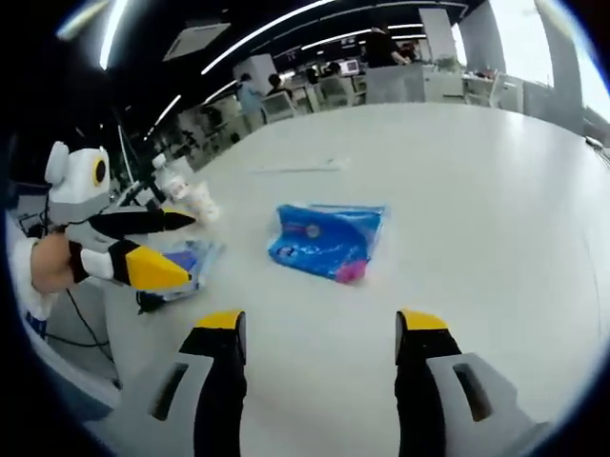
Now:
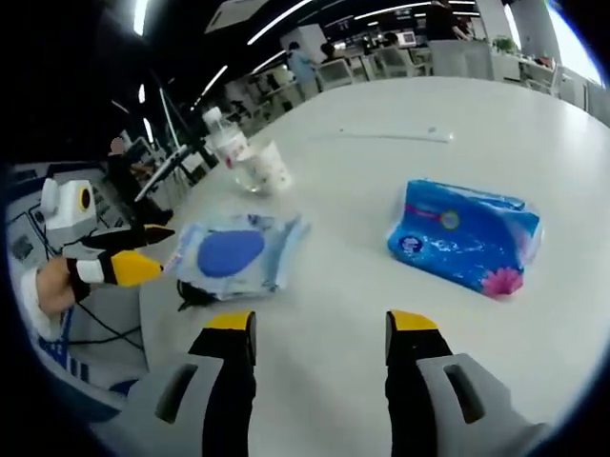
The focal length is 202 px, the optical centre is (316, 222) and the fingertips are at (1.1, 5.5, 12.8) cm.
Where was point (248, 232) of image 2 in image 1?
[184, 253]
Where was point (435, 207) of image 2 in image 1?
[301, 222]
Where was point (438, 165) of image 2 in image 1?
[326, 189]
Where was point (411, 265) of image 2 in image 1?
[286, 266]
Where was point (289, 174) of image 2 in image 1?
[217, 207]
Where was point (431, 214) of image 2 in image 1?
[299, 228]
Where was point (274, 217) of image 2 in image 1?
[202, 241]
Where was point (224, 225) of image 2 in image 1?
[169, 249]
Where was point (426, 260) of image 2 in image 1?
[295, 261]
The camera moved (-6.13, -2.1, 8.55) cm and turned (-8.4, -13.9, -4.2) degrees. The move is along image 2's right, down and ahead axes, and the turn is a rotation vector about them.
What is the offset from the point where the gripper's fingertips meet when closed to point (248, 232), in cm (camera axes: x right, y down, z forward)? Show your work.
Match in image 1: (184, 253)
Lens distortion: too large to triangulate
Depth by eye ≈ 25.5 cm
Right of the camera ≈ -8.9 cm
Down from the camera ≈ 1.3 cm
From the fingertips = (right, down, depth) - fingertips = (-8.9, 1.3, 25.5) - (1.1, 5.5, 12.8) = (-10.0, -4.2, 12.7) cm
Between the fingers? no
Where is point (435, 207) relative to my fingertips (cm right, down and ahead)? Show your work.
Match in image 1: (301, 222)
Lens distortion: too large to triangulate
Depth by eye ≈ 15.3 cm
Right of the camera ≈ 10.3 cm
Down from the camera ≈ -1.4 cm
From the fingertips = (right, down, depth) - fingertips = (10.3, -1.4, 15.3) - (1.1, 5.5, 12.8) = (9.2, -6.9, 2.5) cm
Between the fingers? no
